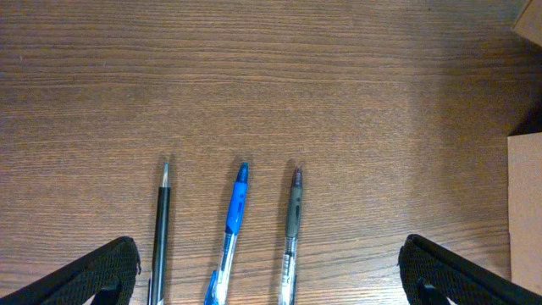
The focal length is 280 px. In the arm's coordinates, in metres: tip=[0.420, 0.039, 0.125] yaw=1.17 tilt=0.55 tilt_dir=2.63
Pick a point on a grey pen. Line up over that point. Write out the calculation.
Grey pen: pixel (289, 279)
Going straight down, the gripper lands at: (259, 207)
Error right in the picture ~ 0.024 m
Error up in the picture ~ -0.057 m
Picture right, in the arm's axes = (cos(yaw), sin(yaw)) = (cos(1.17), sin(1.17)) = (0.390, 0.921)
Picture up, in the arm's axes = (-sin(yaw), cos(yaw)) = (-0.921, 0.390)
Move = error right * picture right + error up * picture up = 0.024 * (0.390, 0.921) + (-0.057) * (-0.921, 0.390) = (0.062, 0.000) m
Goal = tip + move = (0.420, 0.039) + (0.062, 0.000) = (0.482, 0.039) m
Distance to move = sqrt(0.062**2 + 0.000**2) = 0.062 m
Lined up before the move (within 0.02 m)? 0.062 >= 0.02, so no
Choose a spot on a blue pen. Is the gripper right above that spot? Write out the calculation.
Blue pen: pixel (217, 291)
Going straight down, the gripper lands at: (259, 207)
Error right in the picture ~ -0.033 m
Error up in the picture ~ -0.066 m
Picture right, in the arm's axes = (cos(yaw), sin(yaw)) = (cos(1.17), sin(1.17)) = (0.390, 0.921)
Picture up, in the arm's axes = (-sin(yaw), cos(yaw)) = (-0.921, 0.390)
Move = error right * picture right + error up * picture up = -0.033 * (0.390, 0.921) + (-0.066) * (-0.921, 0.390) = (0.048, -0.056) m
Goal = tip + move = (0.420, 0.039) + (0.048, -0.056) = (0.468, -0.017) m
Distance to move = sqrt(0.048**2 + (-0.056)**2) = 0.074 m
Lined up (within 0.02 m)? 0.074 >= 0.02, so no
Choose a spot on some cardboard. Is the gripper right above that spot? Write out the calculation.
Cardboard: pixel (523, 144)
Going straight down, the gripper lands at: (259, 207)
Error right in the picture ~ 0.229 m
Error up in the picture ~ 0.055 m
Picture right, in the arm's axes = (cos(yaw), sin(yaw)) = (cos(1.17), sin(1.17)) = (0.390, 0.921)
Picture up, in the arm's axes = (-sin(yaw), cos(yaw)) = (-0.921, 0.390)
Move = error right * picture right + error up * picture up = 0.229 * (0.390, 0.921) + 0.055 * (-0.921, 0.390) = (0.039, 0.232) m
Goal = tip + move = (0.420, 0.039) + (0.039, 0.232) = (0.459, 0.271) m
Distance to move = sqrt(0.039**2 + 0.232**2) = 0.235 m
Lined up (within 0.02 m)? 0.235 >= 0.02, so no
